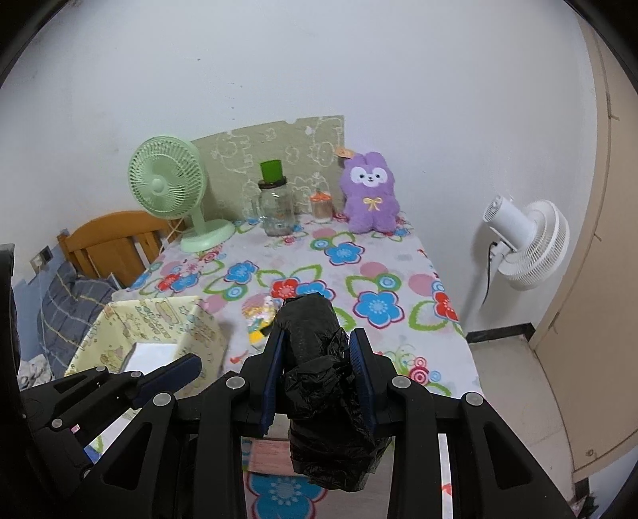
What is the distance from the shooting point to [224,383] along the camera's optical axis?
0.251 ft

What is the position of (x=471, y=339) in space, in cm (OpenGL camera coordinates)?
(79.4, -34.0, -105.3)

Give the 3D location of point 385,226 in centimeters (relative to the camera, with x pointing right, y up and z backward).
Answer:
(16.5, 11.3, -56.5)

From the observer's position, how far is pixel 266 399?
2.89 inches

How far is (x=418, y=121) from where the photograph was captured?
0.537 meters

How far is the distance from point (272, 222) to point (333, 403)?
0.538 m

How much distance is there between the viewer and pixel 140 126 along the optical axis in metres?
0.547

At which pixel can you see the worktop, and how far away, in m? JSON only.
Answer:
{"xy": [382, 256], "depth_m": 0.497}

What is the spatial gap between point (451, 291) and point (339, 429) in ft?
3.041

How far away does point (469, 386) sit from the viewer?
0.241 m

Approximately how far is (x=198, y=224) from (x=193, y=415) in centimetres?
66.2

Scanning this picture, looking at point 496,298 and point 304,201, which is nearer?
point 304,201

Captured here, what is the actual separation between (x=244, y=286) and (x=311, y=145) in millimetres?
421

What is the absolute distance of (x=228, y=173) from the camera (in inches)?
26.08

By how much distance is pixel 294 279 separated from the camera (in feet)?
1.515

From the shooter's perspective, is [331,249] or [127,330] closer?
[127,330]

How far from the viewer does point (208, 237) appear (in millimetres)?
622
